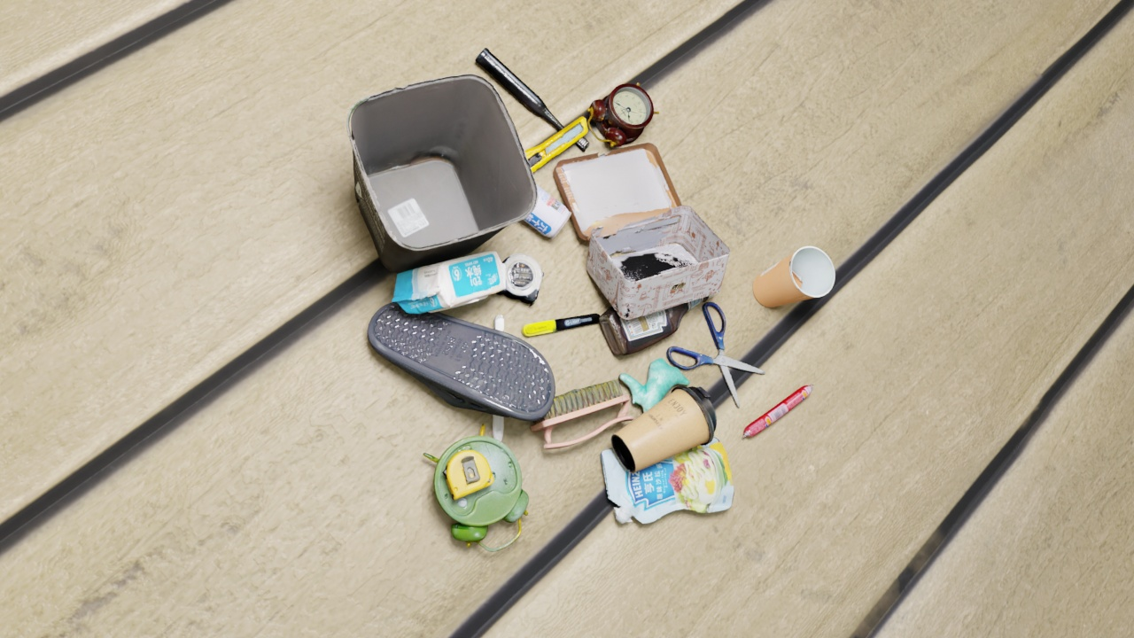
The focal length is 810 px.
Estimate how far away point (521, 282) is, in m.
1.15
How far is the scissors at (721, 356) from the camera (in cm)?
125.4
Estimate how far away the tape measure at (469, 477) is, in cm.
103.5
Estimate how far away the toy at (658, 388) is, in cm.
120.1
